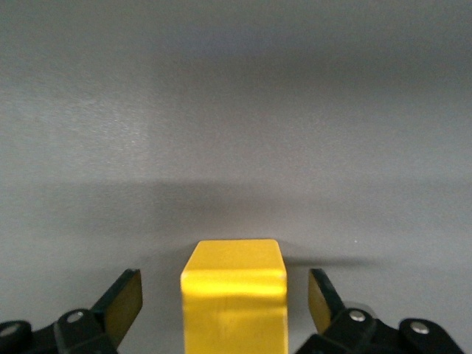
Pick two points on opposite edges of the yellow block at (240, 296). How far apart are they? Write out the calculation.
Physical size ≈ 4.5 cm
Edge pixels: (182, 297), (286, 296)
Size in the image = sqrt((286 - 182)^2 + (297 - 296)^2) = 104 px
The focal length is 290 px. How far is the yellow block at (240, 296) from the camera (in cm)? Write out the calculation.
Depth = focal length * physical size / size in the image = 290 * 4.5 / 104 = 12.5 cm
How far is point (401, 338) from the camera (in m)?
0.096
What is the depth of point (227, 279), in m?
0.122
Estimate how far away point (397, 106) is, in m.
0.166
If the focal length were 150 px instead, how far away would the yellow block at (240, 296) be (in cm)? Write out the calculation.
Depth = focal length * physical size / size in the image = 150 * 4.5 / 104 = 6.5 cm
